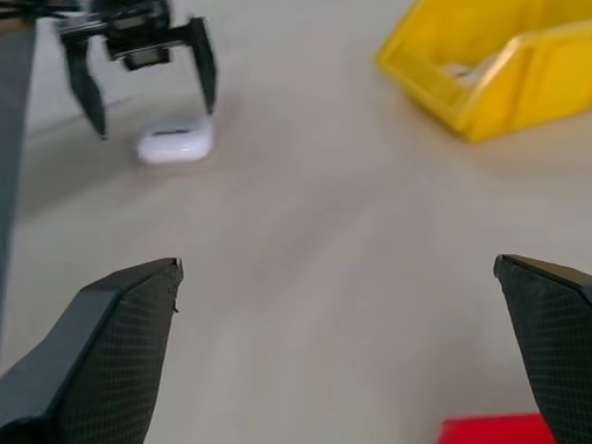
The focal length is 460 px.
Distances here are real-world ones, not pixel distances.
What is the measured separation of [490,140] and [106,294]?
1.157ft

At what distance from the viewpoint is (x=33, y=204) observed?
335 mm

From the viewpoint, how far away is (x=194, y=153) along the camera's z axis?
359 millimetres

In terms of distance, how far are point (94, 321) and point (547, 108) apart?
1.234ft

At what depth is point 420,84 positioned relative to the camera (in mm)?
361

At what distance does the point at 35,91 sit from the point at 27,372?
49.0cm

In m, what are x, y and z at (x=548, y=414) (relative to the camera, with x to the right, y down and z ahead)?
(0.045, 0.034, 0.077)

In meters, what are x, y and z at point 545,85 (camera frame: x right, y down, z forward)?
(0.184, -0.101, 0.332)

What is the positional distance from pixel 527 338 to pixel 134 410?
0.239 ft

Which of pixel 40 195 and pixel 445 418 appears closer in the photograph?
pixel 445 418

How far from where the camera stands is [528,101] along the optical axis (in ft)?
1.104

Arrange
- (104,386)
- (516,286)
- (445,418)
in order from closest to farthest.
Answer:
(104,386) < (516,286) < (445,418)

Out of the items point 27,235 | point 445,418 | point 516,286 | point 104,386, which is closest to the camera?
point 104,386

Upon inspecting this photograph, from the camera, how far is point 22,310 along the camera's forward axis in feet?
0.862

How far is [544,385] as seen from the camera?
79 millimetres

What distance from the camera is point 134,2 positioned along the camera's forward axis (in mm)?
322

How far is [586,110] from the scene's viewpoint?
1.294ft

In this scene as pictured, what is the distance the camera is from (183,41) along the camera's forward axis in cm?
34.7

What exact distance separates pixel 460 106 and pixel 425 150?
0.044 metres

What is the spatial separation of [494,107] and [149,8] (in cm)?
25.1

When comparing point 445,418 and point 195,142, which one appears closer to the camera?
point 445,418

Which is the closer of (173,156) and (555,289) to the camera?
(555,289)

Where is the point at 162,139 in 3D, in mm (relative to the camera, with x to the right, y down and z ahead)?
(-102, -63, 360)
